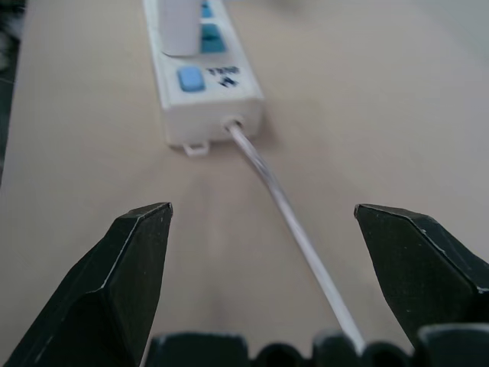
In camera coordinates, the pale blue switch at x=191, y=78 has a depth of 0.17 m.
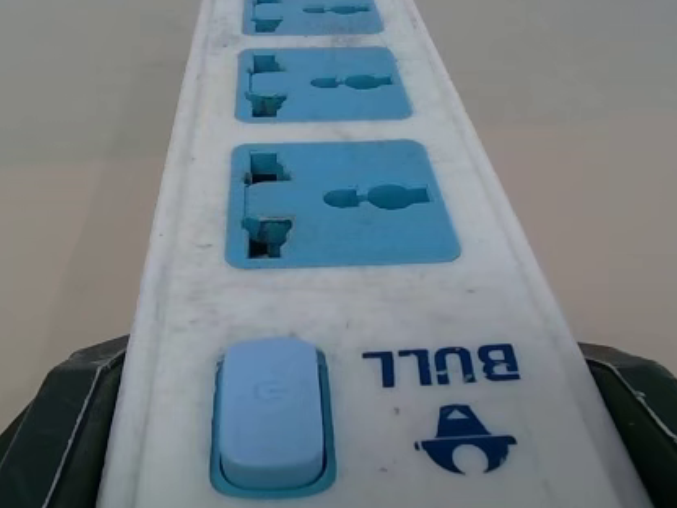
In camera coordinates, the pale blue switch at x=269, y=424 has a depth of 0.07 m.
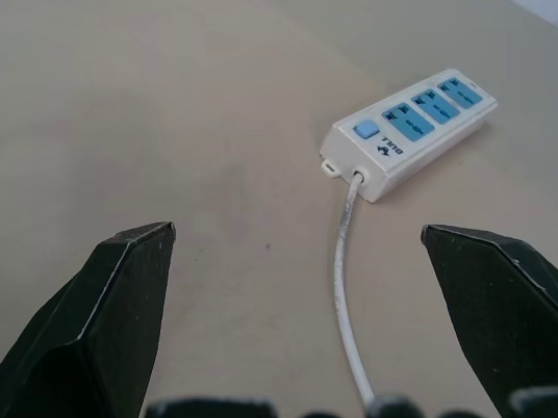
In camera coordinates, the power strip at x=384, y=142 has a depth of 0.28 m.
